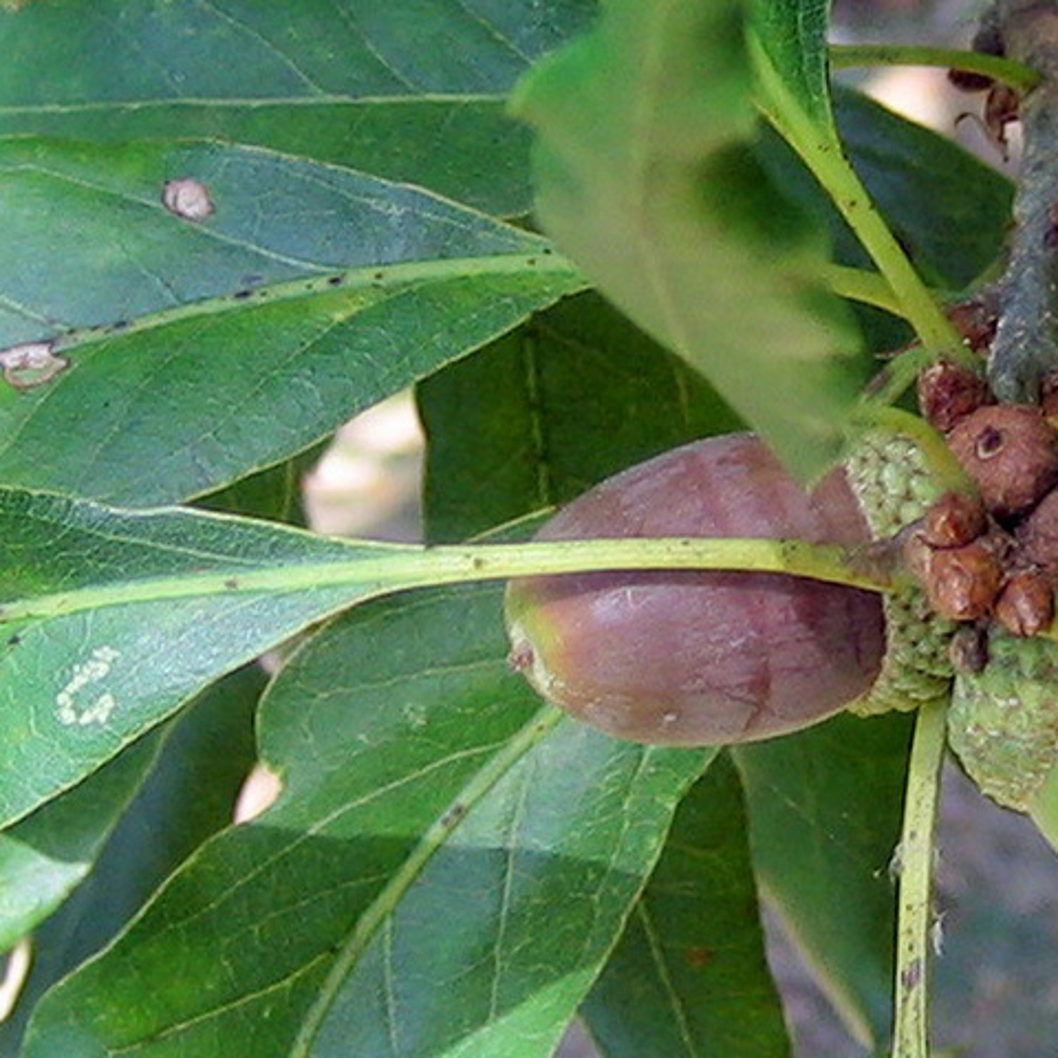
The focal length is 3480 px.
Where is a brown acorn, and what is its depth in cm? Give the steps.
Location: (697, 609)
Edges: (508, 631), (878, 596)
Size in the image = √((878 − 508)² + (631 − 596)²) = 372 px
Actual size ≈ 1.9 cm
Distance from the camera = focal length × actual size / size in the image = 3480 × 1.9 / 372 = 17.8 cm
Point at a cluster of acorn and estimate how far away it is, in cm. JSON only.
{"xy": [1019, 693], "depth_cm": 17.8}
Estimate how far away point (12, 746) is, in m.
0.169
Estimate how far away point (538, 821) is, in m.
0.204
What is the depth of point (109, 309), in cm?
18.8
